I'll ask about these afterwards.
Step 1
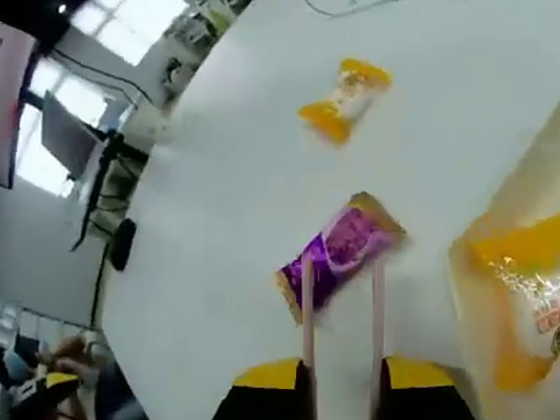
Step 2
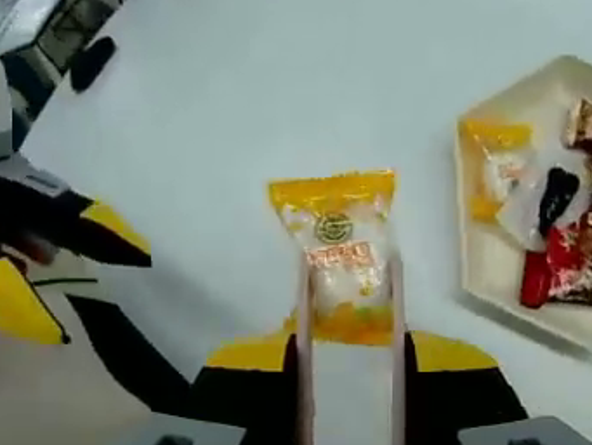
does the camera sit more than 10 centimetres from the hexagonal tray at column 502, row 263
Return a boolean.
True
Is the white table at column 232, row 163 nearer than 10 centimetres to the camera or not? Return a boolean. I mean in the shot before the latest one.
False
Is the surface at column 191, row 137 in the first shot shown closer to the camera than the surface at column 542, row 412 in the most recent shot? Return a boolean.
False
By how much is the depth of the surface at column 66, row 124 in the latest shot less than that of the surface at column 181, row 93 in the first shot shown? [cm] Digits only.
352.6
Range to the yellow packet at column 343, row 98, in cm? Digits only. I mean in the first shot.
20.2
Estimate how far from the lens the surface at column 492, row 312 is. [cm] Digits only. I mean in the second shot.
21.2
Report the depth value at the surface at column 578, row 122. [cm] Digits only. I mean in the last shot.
20.0
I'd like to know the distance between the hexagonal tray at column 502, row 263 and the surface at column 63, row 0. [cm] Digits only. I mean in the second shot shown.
79.4
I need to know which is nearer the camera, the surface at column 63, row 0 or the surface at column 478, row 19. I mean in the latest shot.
surface at column 478, row 19
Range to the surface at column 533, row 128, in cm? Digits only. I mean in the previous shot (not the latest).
11.0
